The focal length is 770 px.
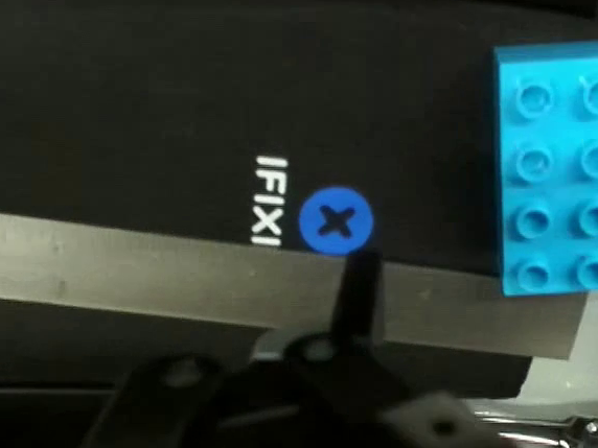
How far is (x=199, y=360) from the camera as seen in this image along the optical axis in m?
0.115

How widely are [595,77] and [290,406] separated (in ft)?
0.386

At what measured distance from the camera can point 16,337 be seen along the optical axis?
23.0 cm

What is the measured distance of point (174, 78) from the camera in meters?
0.202

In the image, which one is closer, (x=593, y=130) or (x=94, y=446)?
(x=94, y=446)

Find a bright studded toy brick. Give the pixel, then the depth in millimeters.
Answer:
(566,169), 189 millimeters

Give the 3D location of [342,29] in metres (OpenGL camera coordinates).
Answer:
(0.011, 0.049, -0.198)

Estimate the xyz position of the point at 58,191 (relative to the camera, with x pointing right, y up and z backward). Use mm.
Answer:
(-60, 8, -210)

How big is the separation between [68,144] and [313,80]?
63 millimetres

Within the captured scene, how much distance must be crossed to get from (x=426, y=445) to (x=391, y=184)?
13.1 centimetres

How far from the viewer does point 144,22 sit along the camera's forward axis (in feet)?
0.647

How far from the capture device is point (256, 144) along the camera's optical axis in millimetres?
207

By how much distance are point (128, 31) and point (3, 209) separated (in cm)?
5.6

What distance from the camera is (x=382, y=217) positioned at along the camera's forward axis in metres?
0.214

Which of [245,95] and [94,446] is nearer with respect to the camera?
[94,446]

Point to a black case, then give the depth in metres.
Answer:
[130, 91], 0.202 metres

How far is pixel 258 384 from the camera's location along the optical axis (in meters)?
0.115

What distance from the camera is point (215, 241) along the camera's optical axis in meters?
0.213

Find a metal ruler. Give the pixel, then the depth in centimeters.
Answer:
(181,279), 21.4 centimeters
